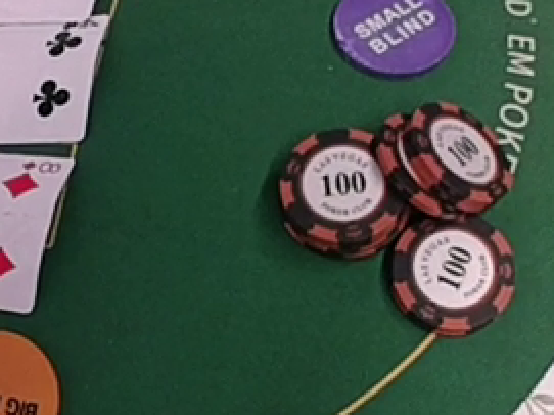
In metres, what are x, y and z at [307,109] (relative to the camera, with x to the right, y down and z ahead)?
(0.011, -0.035, 0.249)

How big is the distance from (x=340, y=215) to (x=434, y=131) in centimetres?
4.2

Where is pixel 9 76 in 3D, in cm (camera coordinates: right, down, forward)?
(-10.6, -5.3, 26.2)

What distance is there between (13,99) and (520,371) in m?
0.209

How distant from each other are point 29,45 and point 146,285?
116 millimetres

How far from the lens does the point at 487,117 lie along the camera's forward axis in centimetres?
24.2

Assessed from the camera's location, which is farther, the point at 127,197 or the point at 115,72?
the point at 115,72

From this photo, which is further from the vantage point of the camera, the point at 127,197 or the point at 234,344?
the point at 127,197

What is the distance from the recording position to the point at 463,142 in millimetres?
223

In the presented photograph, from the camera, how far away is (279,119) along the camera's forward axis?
24.8cm

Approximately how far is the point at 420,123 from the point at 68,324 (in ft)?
0.435

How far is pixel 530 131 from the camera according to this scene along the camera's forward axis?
0.239 metres

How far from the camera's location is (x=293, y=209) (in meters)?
0.215

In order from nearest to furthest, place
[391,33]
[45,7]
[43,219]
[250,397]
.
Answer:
[250,397] → [43,219] → [391,33] → [45,7]

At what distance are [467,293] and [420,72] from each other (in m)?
0.085

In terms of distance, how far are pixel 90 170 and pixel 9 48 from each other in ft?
0.236

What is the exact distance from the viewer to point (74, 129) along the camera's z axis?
9.95 inches

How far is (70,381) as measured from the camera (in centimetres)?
21.5

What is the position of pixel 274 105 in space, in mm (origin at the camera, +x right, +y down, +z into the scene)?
(-1, -37, 251)

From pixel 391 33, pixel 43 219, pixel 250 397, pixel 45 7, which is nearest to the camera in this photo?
pixel 250 397

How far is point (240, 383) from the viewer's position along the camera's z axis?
211mm

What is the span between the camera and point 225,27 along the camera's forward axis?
0.268 meters
